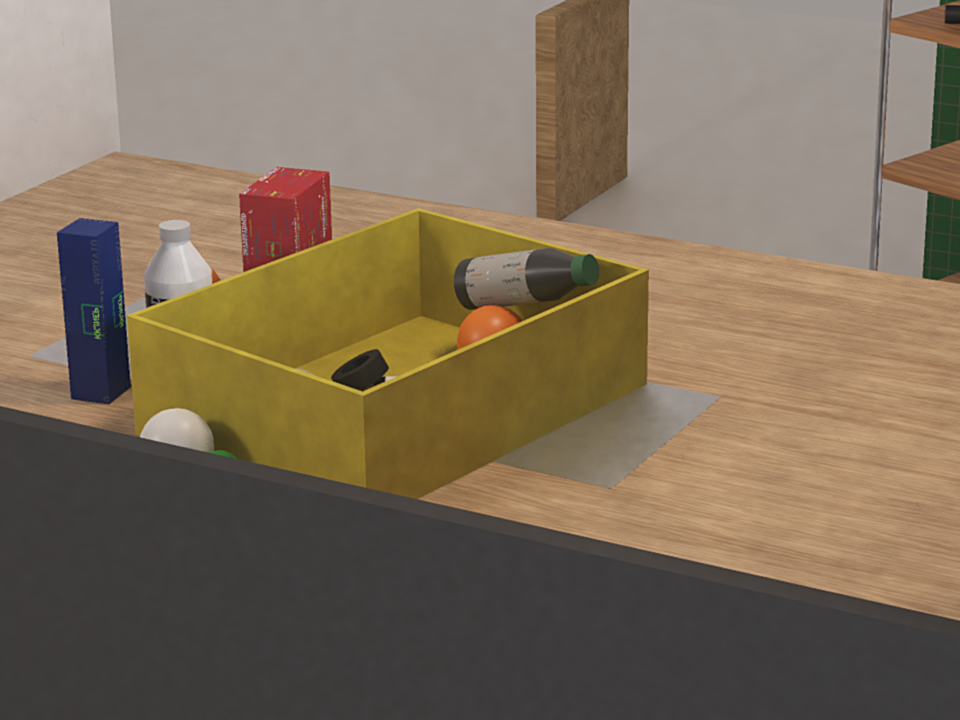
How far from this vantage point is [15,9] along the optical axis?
2.798m

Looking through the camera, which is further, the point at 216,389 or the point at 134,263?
the point at 134,263

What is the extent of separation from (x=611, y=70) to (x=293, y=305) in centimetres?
294.1

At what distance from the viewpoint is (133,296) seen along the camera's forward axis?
252.0 cm

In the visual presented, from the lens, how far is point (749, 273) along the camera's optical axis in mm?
2562

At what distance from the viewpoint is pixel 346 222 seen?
2743 millimetres

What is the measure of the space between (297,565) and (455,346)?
803 mm

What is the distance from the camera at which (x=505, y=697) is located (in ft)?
5.031

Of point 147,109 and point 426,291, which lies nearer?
point 426,291

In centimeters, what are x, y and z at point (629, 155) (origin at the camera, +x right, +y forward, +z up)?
(35.4, 547.4, 48.4)

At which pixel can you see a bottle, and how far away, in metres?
(522, 277), 2.238 metres

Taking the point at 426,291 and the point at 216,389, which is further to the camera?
the point at 426,291

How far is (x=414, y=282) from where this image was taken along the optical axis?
2.423 meters

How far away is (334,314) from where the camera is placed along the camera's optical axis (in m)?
2.339

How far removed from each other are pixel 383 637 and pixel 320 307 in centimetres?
79.7

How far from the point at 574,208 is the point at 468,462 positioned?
3.038 m

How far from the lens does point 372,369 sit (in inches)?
87.49

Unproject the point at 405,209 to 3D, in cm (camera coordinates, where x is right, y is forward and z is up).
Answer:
(-9.0, 278.6, 18.1)
